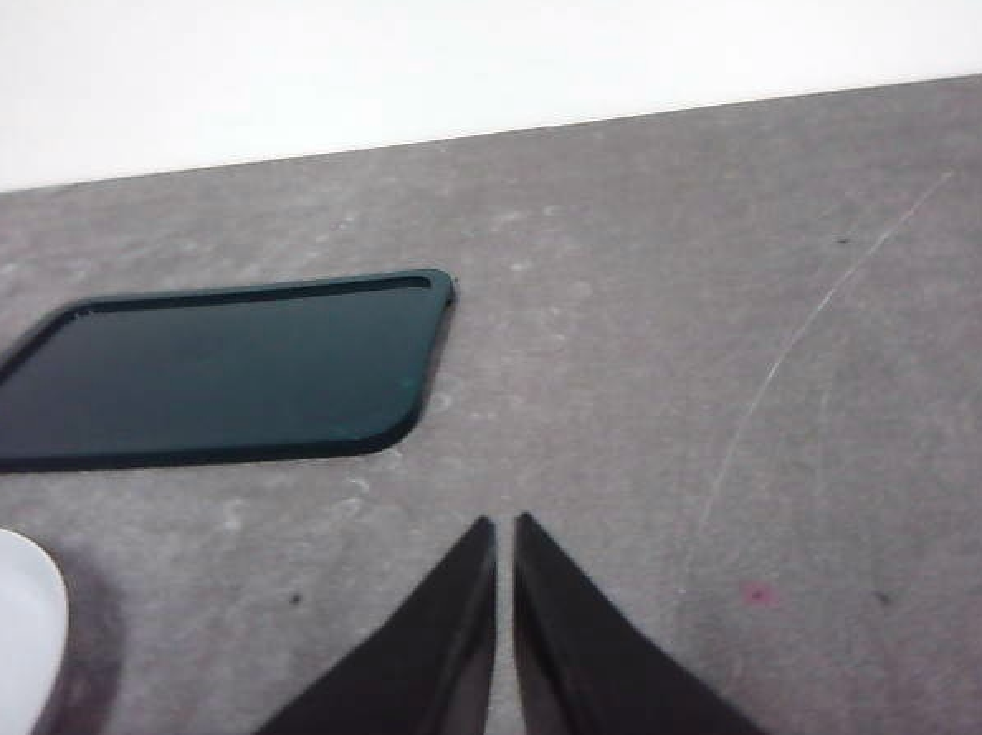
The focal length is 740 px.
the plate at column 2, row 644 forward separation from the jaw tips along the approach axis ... 4 inches
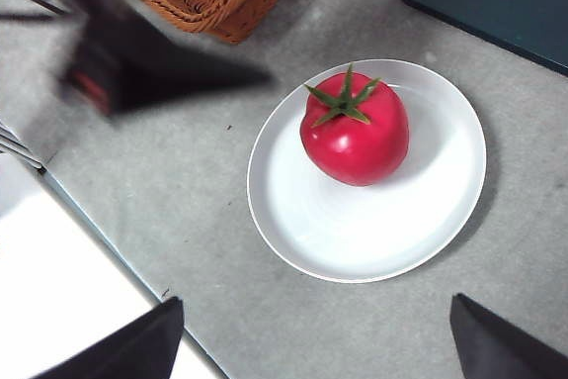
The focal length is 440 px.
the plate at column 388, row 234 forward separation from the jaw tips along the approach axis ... 8 inches
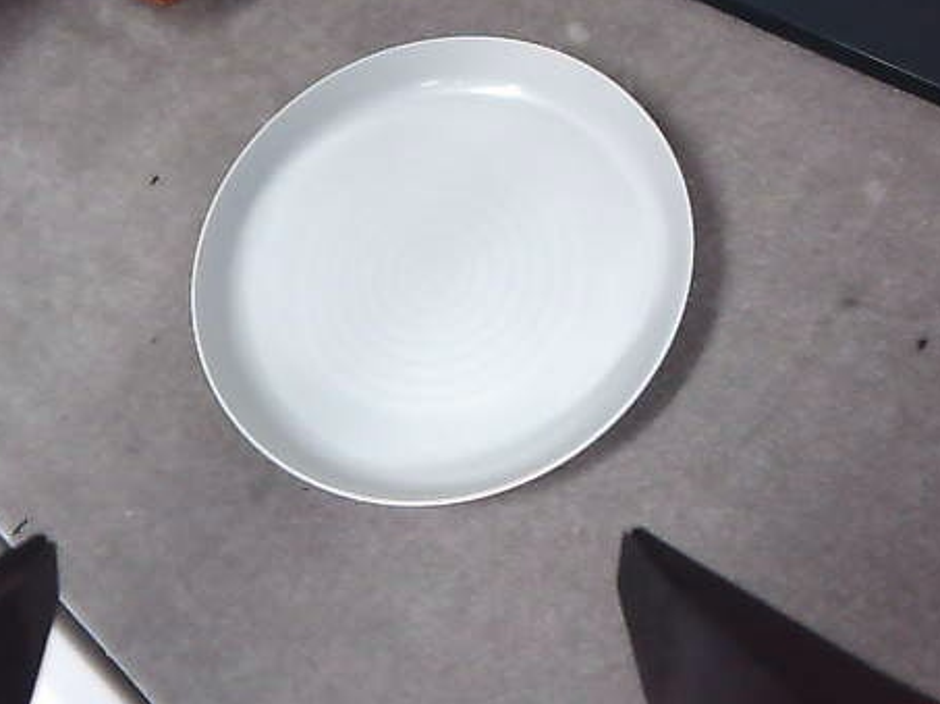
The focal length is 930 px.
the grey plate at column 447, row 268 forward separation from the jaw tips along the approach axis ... 9 inches
